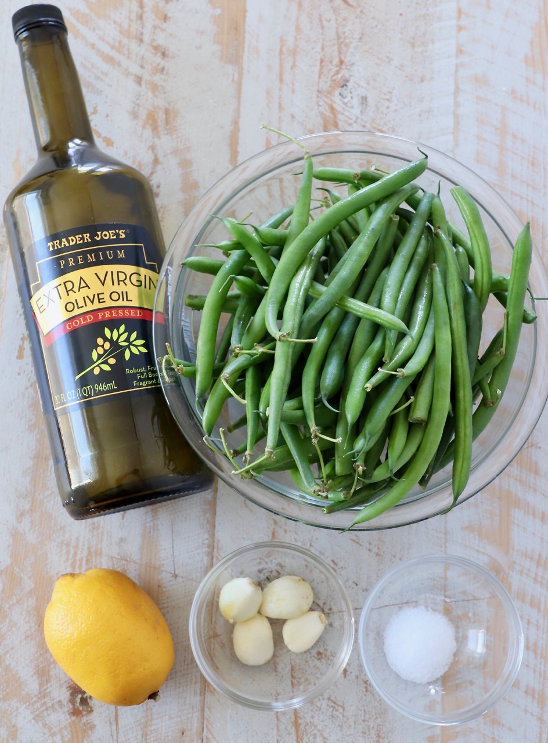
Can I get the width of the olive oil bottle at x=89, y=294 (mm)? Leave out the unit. 73
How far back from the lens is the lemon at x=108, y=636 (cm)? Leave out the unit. 54.8
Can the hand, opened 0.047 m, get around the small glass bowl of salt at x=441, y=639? No.
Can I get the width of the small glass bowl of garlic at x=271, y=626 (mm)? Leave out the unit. 98
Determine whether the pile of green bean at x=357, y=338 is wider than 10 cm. Yes.
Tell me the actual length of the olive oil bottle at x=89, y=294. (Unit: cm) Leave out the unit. 28.2
